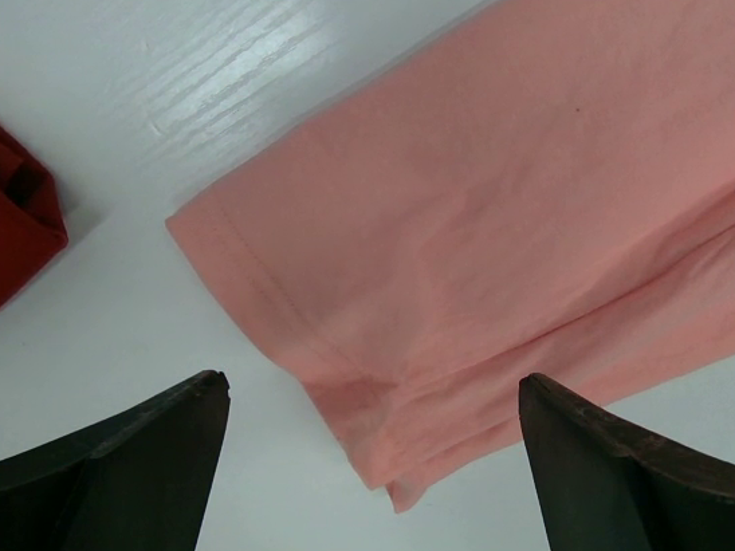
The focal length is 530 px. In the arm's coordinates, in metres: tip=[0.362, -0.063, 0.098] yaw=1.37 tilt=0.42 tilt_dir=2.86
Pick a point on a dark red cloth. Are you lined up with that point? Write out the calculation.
Dark red cloth: at (12, 231)
Where the gripper would land: (373, 287)
Gap right in the image ≈ -0.123 m
Gap up in the image ≈ 0.030 m
Image right, in the arm's axes = (cos(yaw), sin(yaw)) = (cos(1.37), sin(1.37)) = (0.199, 0.980)
Image up, in the arm's axes = (-sin(yaw), cos(yaw)) = (-0.980, 0.199)
Move = gap right × image right + gap up × image up = -0.123 × (0.199, 0.980) + 0.030 × (-0.980, 0.199) = (-0.054, -0.115) m
Goal = tip + move = (0.362, -0.063) + (-0.054, -0.115) = (0.308, -0.178) m
Length of the move = √((-0.054)² + (-0.115)²) = 0.127 m
Lined up (within 0.02 m)? 0.127 ≥ 0.02, so no
